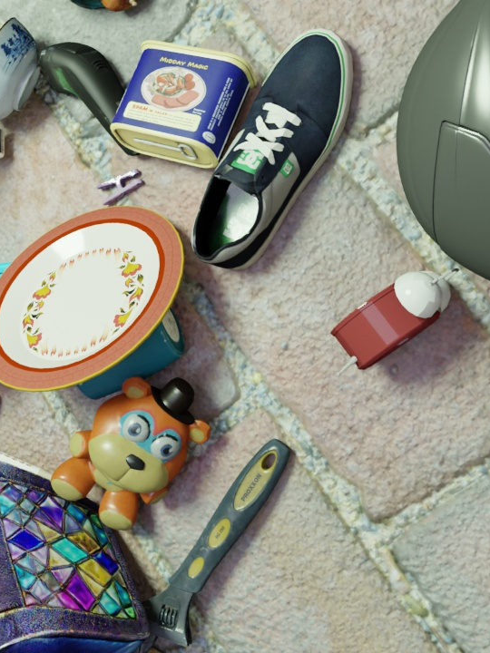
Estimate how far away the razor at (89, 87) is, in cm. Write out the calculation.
Edge pixels: (41, 50), (117, 108)
Physical span across the view: about 9.9 cm
Span in the image = sqrt((117 - 41)^2 + (108 - 50)^2) = 96 px
Focal length: about 830 px
Distance from the camera = focal length * physical span / span in the image = 830 * 9.9 / 96 = 85.6 cm
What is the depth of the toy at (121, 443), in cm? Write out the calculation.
Edge pixels: (184, 380), (67, 500)
Physical span across the view: about 16.6 cm
Span in the image = sqrt((184 - 67)^2 + (500 - 380)^2) = 168 px
Distance from the camera = focal length * physical span / span in the image = 830 * 16.6 / 168 = 82.0 cm
